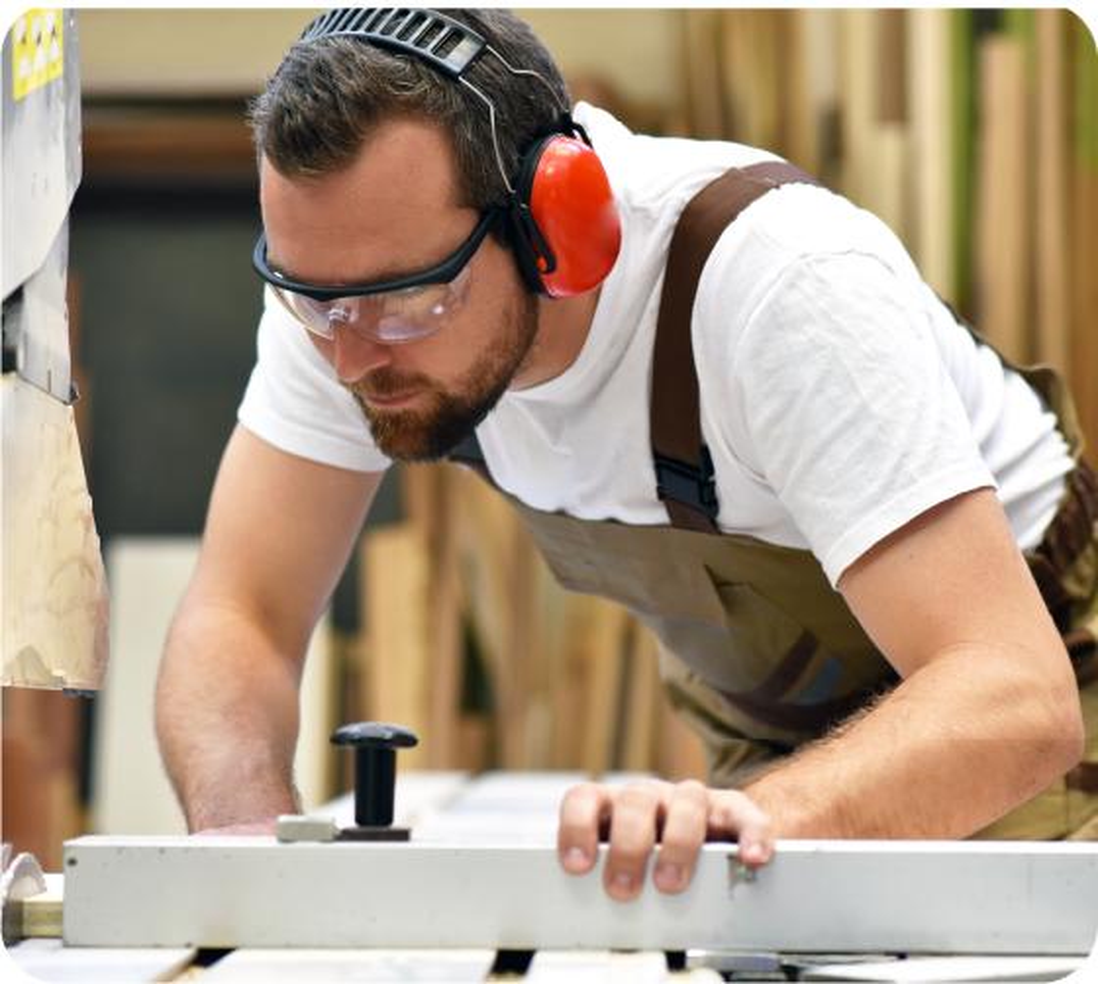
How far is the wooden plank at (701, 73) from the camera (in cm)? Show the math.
Endpoints: (699, 8), (708, 138)
Actual size ≈ 39.1 cm
Apparent size = √((708 - 699)² + (138 - 8)²) = 130 px
Focal length ≈ 3540 px
Depth = focal length · actual size / apparent size = 3540 · 39.1 / 130 = 1064.7 cm
